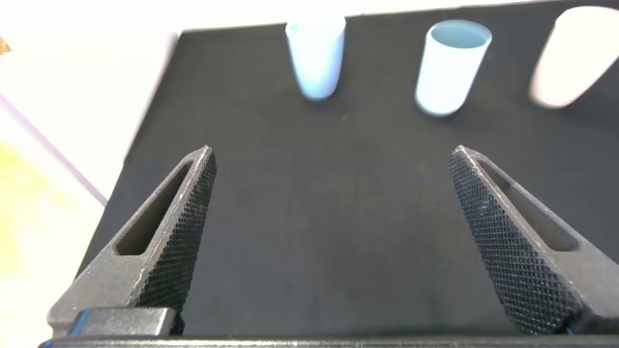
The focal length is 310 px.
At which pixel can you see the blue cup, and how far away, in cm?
[316, 56], 41.2 cm

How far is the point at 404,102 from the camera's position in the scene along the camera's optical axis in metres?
0.462

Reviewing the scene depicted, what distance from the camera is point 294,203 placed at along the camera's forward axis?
367 mm

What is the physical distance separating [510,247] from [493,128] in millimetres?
385

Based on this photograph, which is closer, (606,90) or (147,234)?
(147,234)

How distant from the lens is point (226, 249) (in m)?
0.337

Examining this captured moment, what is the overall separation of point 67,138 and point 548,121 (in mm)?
616

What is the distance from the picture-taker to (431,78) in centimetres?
40.1

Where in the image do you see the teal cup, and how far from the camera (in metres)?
(450, 66), 0.373 metres

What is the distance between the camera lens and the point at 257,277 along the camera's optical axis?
0.314 meters

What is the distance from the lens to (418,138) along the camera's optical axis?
413 mm

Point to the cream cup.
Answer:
(573, 56)

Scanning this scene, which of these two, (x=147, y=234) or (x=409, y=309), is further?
(x=409, y=309)

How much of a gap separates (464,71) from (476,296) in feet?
0.835

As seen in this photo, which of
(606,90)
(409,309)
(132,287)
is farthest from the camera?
(606,90)

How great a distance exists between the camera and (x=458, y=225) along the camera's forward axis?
328 mm

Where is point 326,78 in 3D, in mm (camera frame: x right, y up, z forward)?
(33, 134, 446)

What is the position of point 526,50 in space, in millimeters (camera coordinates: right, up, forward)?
(362, 198, 502)

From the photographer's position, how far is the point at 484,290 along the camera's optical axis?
0.287 meters

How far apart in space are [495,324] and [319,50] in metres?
0.352
